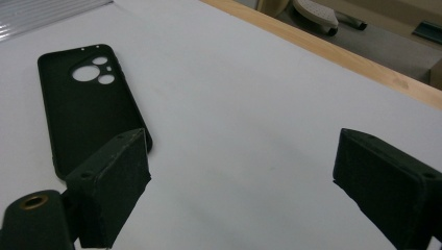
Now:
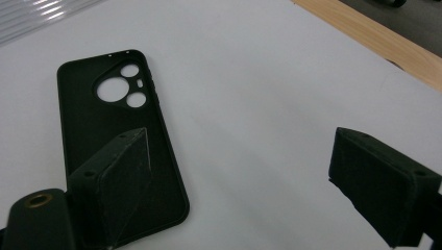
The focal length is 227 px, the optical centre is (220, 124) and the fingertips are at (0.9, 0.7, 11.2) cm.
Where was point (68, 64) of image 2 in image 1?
[46, 55]
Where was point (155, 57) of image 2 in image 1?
[121, 51]
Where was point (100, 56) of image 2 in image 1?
[74, 49]
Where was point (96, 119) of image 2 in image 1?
[73, 93]
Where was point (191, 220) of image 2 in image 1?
[155, 151]
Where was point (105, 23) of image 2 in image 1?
[78, 29]
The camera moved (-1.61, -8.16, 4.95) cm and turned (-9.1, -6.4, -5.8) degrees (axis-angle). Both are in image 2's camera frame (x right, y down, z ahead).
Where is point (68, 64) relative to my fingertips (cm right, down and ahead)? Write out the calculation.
Match in image 1: (46, 55)
Lens distortion: small
Without the rotation = (46, 55) rotated by (9.1, 6.4, 5.8) degrees = (83, 4)
Disparity in y = 4 − 64 = -60 px
Pixels from centre = 4 − 124 = -120 px
Depth = (focal length × move down − pixels from centre × move ahead) ÷ disparity = (227 × (-8.16) − (-120) × 4.95) ÷ (-60) = (-1852.32 − (-594)) ÷ (-60) = -1258.32 ÷ (-60) = 21.0 cm
Right of the camera ≈ -14.2 cm
Down from the camera ≈ -5.7 cm
From the fingertips = (right, down, depth) − fingertips = (-14.2, -5.7, 21.0) − (0.9, 0.7, 11.2) = (-15.1, -6.4, 9.8) cm
Would the fingertips close on that exact spot? no
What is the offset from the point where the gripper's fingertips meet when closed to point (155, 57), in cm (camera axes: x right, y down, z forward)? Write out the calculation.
Match in image 1: (121, 51)
Lens distortion: small
Without the rotation = (121, 51) rotated by (9.1, 6.4, 5.8) degrees = (154, 4)
Disparity in y = 4 − 57 = -53 px
Pixels from centre = 4 − 124 = -120 px
Depth = (focal length × move down − pixels from centre × move ahead) ÷ disparity = (227 × (-8.16) − (-120) × 4.95) ÷ (-53) = (-1852.32 − (-594)) ÷ (-53) = -1258.32 ÷ (-53) = 23.7 cm
Right of the camera = (x − centre x) × depth ÷ focal length = (155 − 220) × 23.7 ÷ 227 = -6.8 cm
Down from the camera = (y − centre y) × depth ÷ focal length = (57 − 124) × 23.7 ÷ 227 = -7.0 cm
From the fingertips = (right, down, depth) − fingertips = (-6.8, -7.0, 23.7) − (0.9, 0.7, 11.2) = (-7.7, -7.7, 12.5) cm
Would the fingertips close on that exact spot? no
